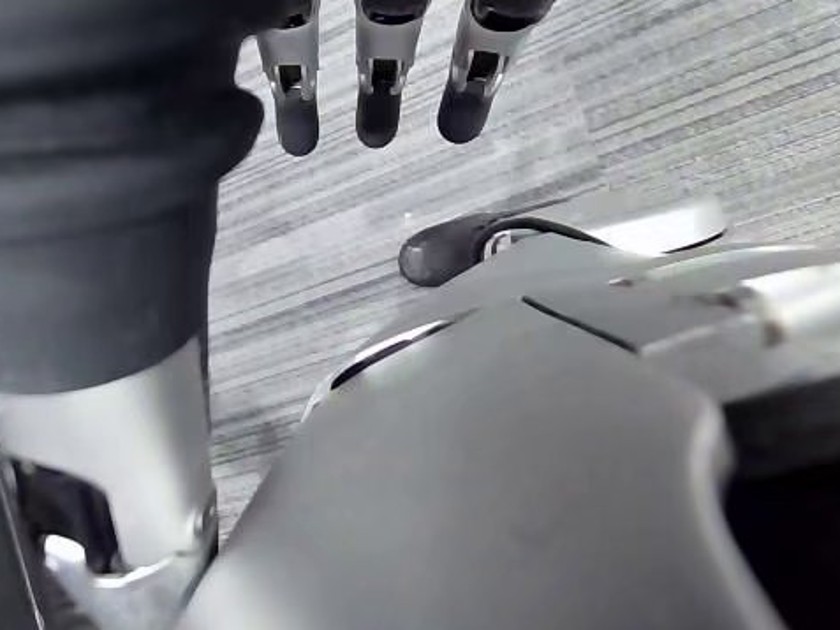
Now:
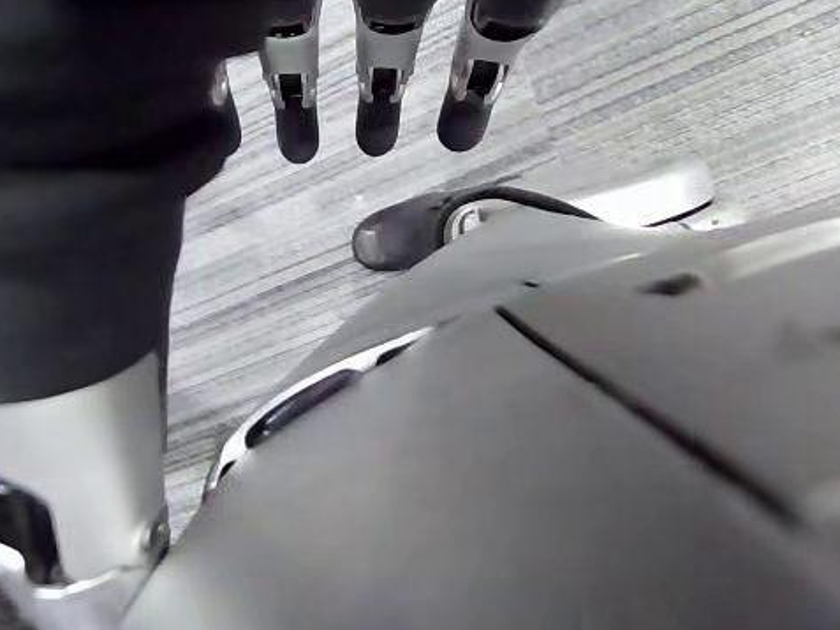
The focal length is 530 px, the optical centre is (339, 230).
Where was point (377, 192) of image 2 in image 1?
[424, 211]
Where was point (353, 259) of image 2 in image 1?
[398, 274]
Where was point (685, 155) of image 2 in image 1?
[738, 188]
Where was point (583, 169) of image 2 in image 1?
[632, 198]
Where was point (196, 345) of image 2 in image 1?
[246, 347]
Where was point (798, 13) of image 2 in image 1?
out of view
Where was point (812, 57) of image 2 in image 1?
out of view
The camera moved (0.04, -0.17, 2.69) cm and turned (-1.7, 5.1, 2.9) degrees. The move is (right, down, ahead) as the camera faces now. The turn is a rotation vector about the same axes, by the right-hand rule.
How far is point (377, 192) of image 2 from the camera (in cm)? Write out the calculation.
Match in image 1: (424, 211)
Lens distortion: small
With the camera's turn undone = (424, 211) rotated by (1.7, -5.1, -2.9) degrees = (375, 192)
Parallax in x = 375 - 377 = -2 px, too small to triangulate
Depth ≈ 55.0 cm
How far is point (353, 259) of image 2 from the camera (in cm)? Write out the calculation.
Match in image 1: (398, 274)
Lens distortion: small
With the camera's turn undone = (398, 274) rotated by (1.7, -5.1, -2.9) degrees = (352, 256)
Parallax in y = 256 - 259 = -3 px, too small to triangulate
Depth ≈ 56.0 cm
